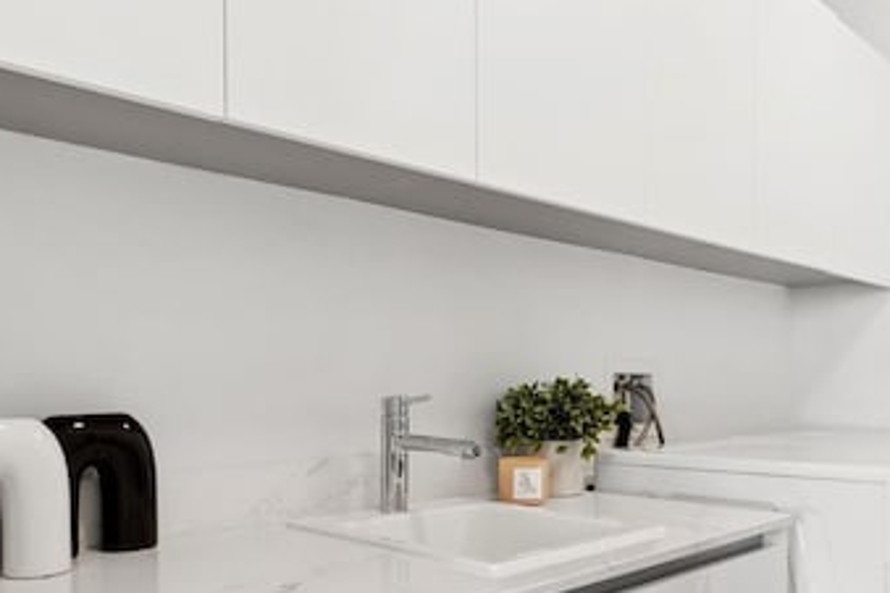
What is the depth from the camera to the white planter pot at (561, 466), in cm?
185.1
